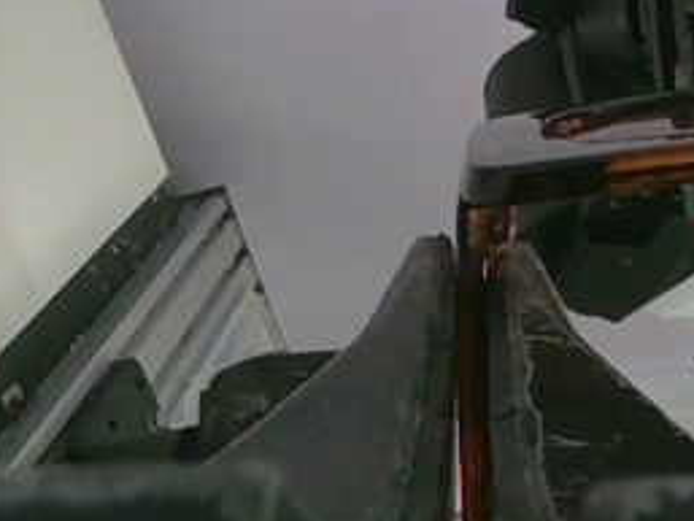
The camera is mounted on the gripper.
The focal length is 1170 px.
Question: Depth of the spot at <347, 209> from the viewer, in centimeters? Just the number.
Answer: 81.7

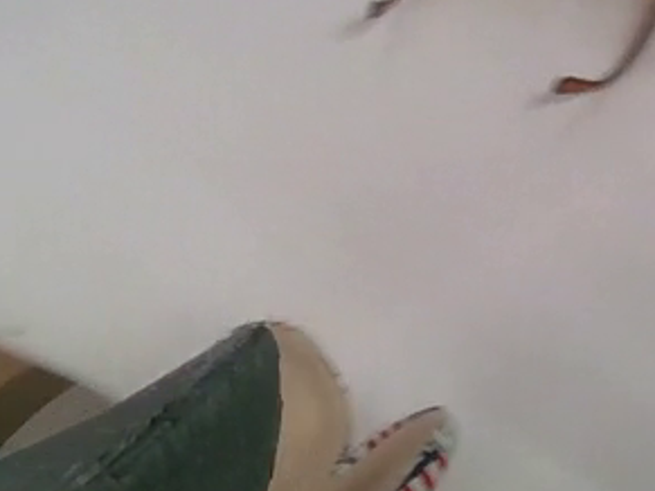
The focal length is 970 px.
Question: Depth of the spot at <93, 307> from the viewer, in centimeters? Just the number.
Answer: 40.7

